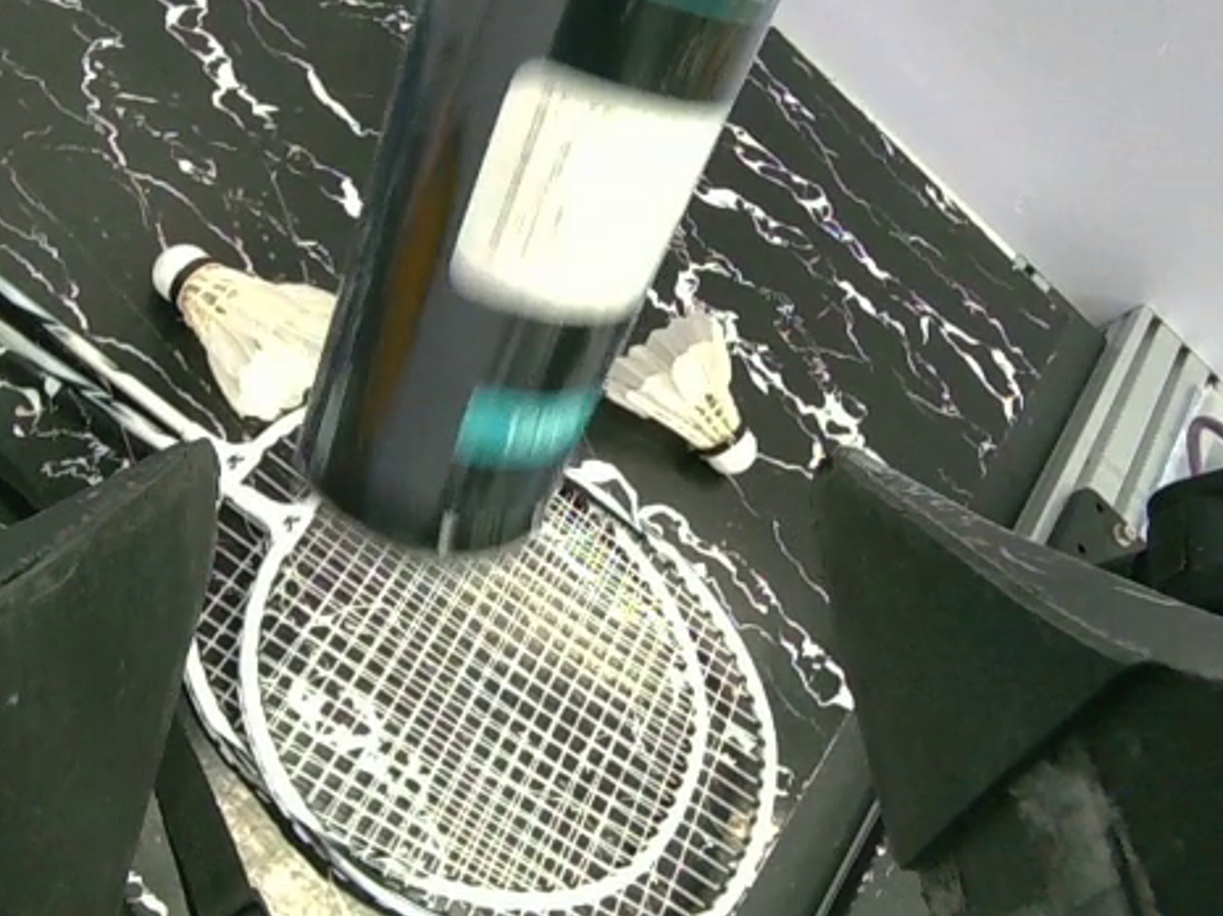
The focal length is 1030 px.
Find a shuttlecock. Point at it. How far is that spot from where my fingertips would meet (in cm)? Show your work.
Where the fingertips would meet: at (511, 474), depth ~ 14.9 cm
Shuttlecock: at (669, 377), depth ~ 51.0 cm
Forward = object depth - fingertip depth = 51.0 - 14.9 = 36.1 cm
Right of the fingertips ~ 7.4 cm
Down from the fingertips ~ -0.1 cm
Total distance = sqrt(forward**2 + right**2 + down**2) = sqrt(36.1**2 + 7.4**2 + (-0.1)**2) = 36.9 cm
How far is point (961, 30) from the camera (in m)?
0.747
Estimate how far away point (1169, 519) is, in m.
0.506
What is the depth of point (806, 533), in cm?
54.7
